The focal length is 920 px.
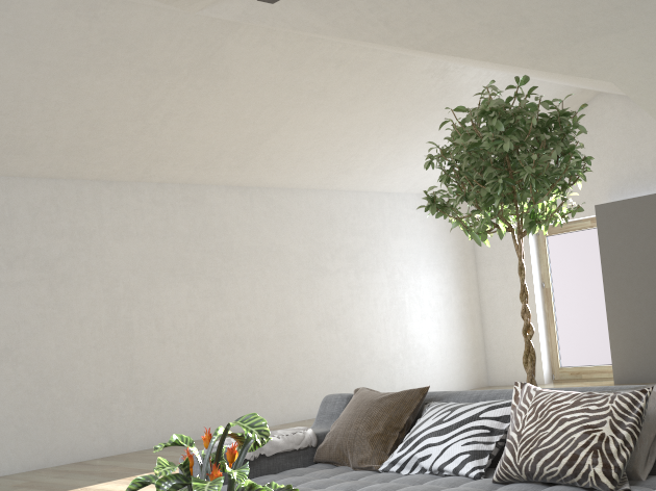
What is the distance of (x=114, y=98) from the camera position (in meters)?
8.41

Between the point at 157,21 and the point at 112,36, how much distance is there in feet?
1.24

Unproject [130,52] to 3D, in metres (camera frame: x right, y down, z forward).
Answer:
(-1.63, -1.59, 7.92)

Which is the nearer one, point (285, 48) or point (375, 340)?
point (285, 48)

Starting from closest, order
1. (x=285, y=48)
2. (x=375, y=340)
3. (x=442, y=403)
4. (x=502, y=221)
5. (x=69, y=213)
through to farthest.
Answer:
(x=442, y=403), (x=502, y=221), (x=285, y=48), (x=69, y=213), (x=375, y=340)

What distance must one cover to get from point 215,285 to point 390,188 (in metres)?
3.05

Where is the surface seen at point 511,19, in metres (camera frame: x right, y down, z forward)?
(1.37, -1.68, 6.92)

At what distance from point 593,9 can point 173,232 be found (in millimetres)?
5175

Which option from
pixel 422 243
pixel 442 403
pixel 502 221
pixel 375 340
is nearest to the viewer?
pixel 442 403

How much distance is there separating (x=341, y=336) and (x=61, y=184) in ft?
12.7

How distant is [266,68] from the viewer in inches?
345

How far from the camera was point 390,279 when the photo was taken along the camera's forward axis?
12089 millimetres

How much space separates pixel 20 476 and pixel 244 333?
118 inches

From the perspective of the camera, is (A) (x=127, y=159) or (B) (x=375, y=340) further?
(B) (x=375, y=340)

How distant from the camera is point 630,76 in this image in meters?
7.29

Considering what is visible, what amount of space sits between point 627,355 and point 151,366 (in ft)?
18.6

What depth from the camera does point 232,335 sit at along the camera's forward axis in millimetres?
10358

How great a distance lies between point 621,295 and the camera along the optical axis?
11.1 m

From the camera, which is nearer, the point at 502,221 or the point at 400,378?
the point at 502,221

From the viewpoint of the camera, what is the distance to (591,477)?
2.76 meters

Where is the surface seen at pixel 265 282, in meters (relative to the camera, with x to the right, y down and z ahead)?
(-0.72, 0.43, 10.75)

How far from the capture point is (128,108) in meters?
8.63

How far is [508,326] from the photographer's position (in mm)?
12811
